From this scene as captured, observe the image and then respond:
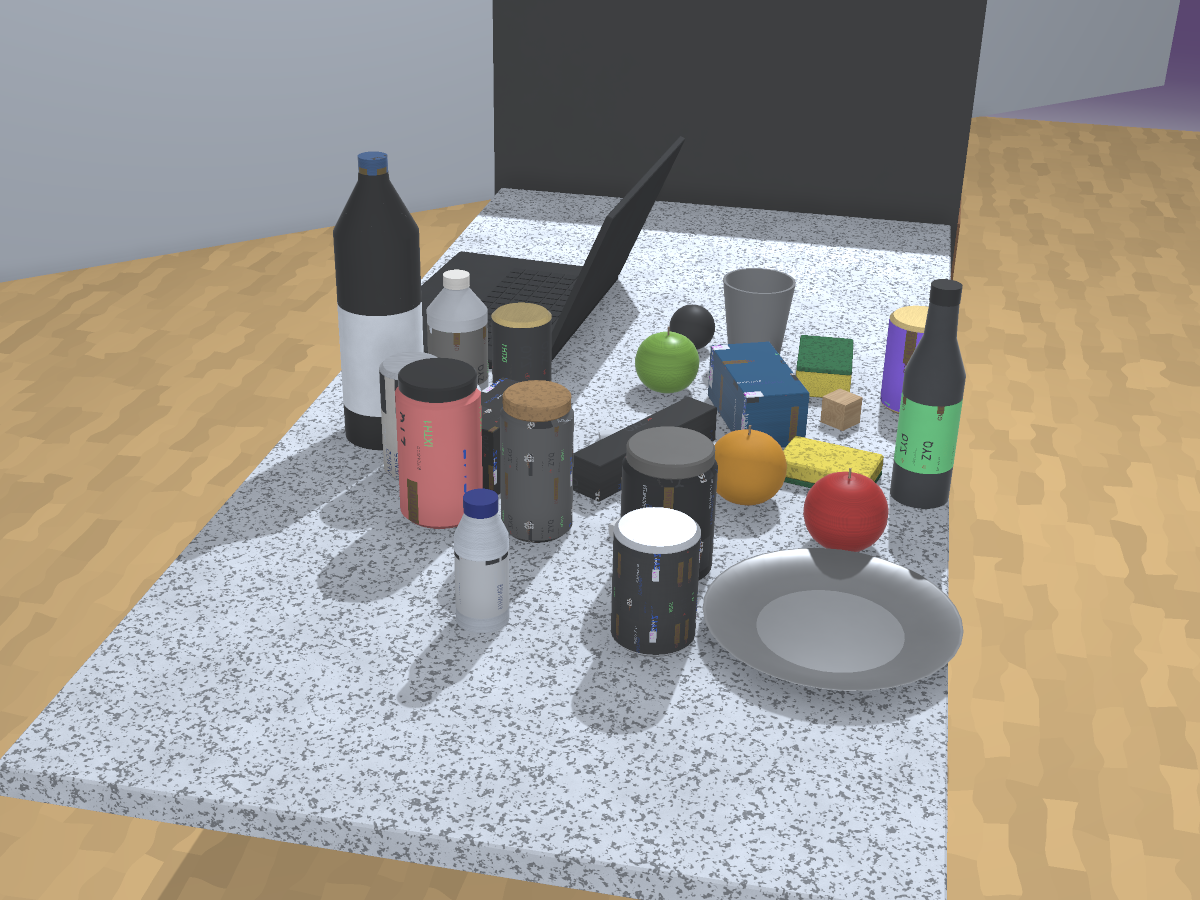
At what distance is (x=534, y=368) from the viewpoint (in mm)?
1678

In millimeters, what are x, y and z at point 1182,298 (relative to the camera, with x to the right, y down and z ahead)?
(1572, -409, 4136)

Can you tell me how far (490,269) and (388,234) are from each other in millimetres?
570

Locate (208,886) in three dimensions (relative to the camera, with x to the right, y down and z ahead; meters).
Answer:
(-0.532, 0.594, 2.084)

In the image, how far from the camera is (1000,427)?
3.405 m

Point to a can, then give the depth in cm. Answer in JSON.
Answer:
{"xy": [521, 342], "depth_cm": 166.0}

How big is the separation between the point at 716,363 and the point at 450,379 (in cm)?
40.0

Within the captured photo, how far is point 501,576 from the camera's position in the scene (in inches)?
52.08

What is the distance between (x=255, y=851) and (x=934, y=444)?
1.174m

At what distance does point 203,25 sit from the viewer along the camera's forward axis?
4.080 meters

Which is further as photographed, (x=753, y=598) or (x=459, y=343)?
(x=459, y=343)

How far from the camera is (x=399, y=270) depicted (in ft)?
5.124

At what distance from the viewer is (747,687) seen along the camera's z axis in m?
1.276

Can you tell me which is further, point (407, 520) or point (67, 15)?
point (67, 15)

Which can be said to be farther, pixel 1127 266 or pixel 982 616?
pixel 1127 266

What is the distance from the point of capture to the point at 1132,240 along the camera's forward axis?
4.553 meters

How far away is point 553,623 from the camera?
53.37 inches

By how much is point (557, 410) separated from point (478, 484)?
0.439 feet

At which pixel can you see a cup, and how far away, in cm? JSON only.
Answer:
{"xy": [757, 305], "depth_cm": 180.6}
